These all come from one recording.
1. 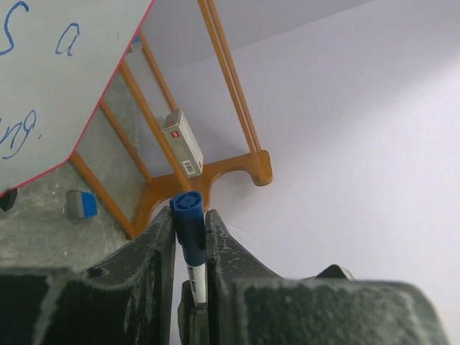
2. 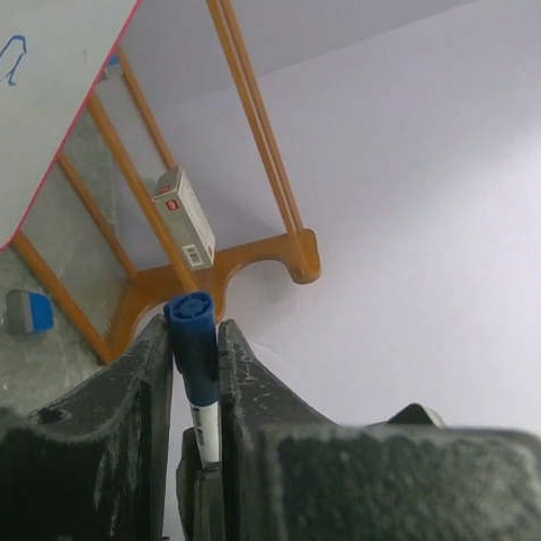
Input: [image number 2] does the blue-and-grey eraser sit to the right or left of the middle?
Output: Left.
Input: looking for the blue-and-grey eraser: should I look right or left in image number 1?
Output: Left.
